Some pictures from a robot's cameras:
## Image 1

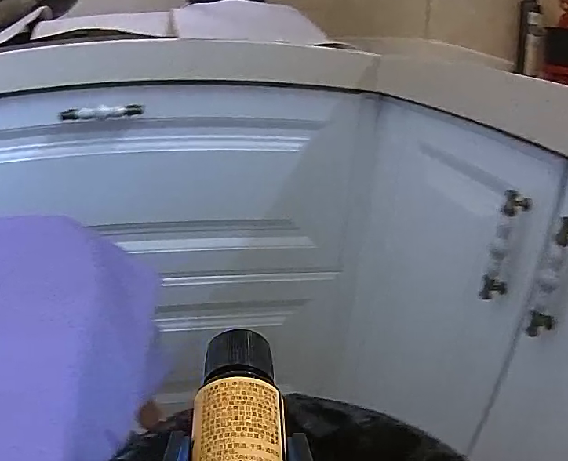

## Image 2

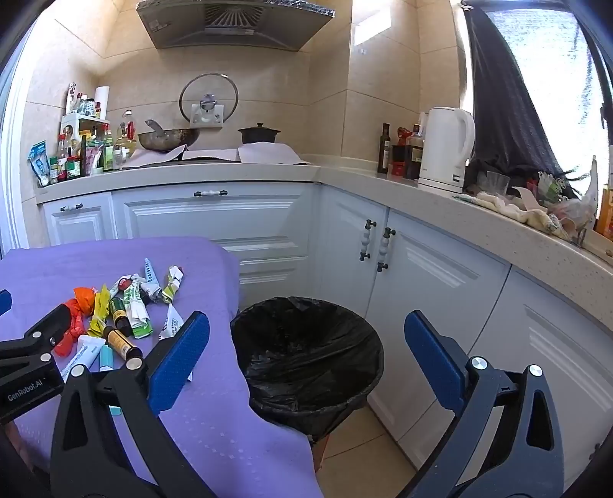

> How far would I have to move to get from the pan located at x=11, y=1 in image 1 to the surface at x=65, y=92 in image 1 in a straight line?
29.9 cm.
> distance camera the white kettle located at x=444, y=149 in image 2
56.9 cm.
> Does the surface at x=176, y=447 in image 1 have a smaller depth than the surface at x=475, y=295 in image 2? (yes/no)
Yes.
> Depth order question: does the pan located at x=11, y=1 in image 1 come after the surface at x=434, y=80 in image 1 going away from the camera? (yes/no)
Yes.
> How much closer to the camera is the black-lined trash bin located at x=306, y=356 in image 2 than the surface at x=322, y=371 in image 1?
51.5 cm.
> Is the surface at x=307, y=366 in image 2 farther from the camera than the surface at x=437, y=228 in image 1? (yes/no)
No.
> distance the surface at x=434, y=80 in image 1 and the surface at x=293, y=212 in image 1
32.7 cm.
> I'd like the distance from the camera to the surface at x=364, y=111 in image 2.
91.4 cm.
